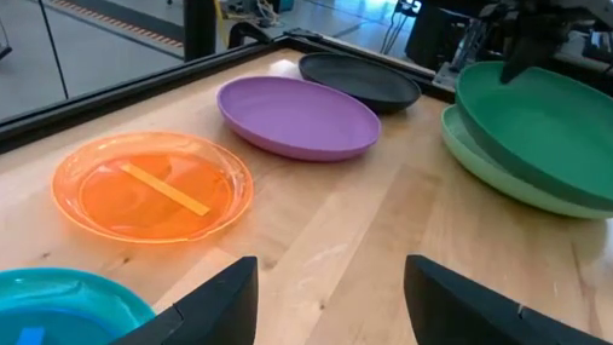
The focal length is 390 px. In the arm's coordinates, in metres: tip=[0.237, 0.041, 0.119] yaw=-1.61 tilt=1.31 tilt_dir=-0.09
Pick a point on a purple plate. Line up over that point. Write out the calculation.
Purple plate: at (291, 115)
Spot straight below the gripper: below the picture
Gap right in the picture ≈ 0.008 m
Gap up in the picture ≈ 0.388 m
Picture right, in the arm's axes = (cos(yaw), sin(yaw)) = (cos(-1.61), sin(-1.61)) = (-0.039, -0.999)
Picture up, in the arm's axes = (-sin(yaw), cos(yaw)) = (0.999, -0.039)
Move = gap right × picture right + gap up × picture up = 0.008 × (-0.039, -0.999) + 0.388 × (0.999, -0.039) = (0.387, -0.023) m
Goal = tip + move = (0.237, 0.041) + (0.387, -0.023) = (0.624, 0.018) m
Distance to move = √(0.387² + (-0.023)²) = 0.388 m
Lined up to begin with (within 0.02 m)? 0.388 ≥ 0.02, so no
